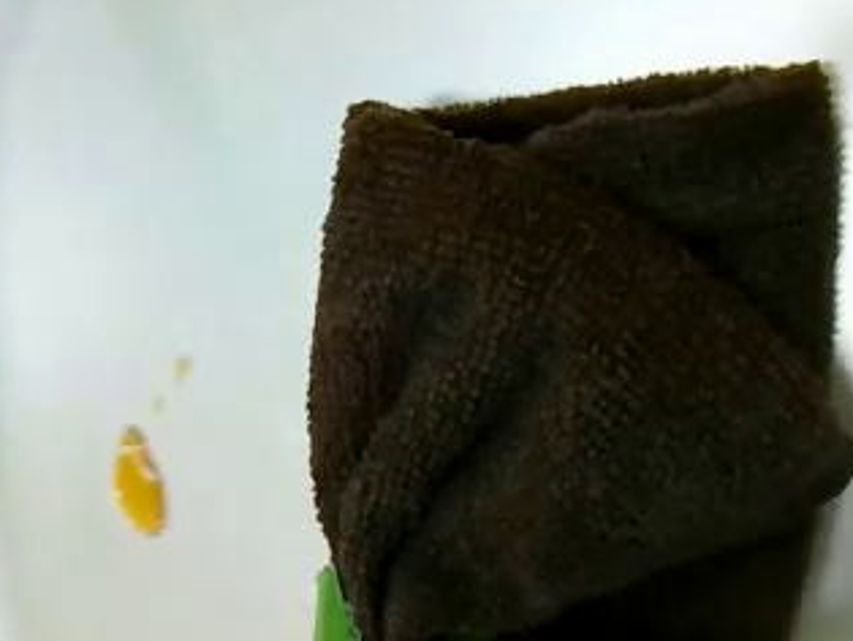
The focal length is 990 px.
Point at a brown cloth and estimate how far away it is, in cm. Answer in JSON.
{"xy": [569, 395], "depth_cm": 11.7}
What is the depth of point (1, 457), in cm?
22.7
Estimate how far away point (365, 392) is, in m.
0.126
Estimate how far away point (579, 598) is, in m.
0.125
